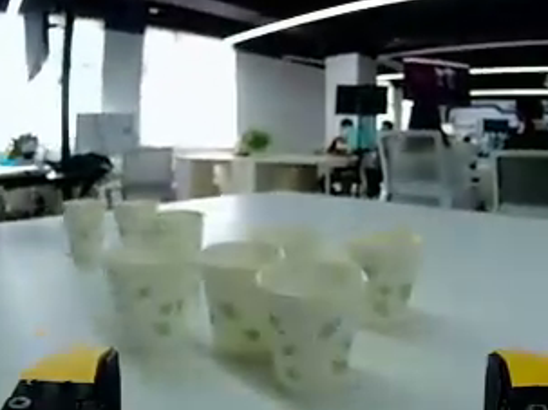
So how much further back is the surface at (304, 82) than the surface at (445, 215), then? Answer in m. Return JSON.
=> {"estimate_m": 5.80}
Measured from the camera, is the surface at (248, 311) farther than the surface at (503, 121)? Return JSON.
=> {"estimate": false}
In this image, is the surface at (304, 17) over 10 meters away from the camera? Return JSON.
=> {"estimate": false}
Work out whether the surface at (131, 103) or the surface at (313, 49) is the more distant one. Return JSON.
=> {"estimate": "surface at (313, 49)"}
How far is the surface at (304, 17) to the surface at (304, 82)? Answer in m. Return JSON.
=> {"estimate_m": 2.21}
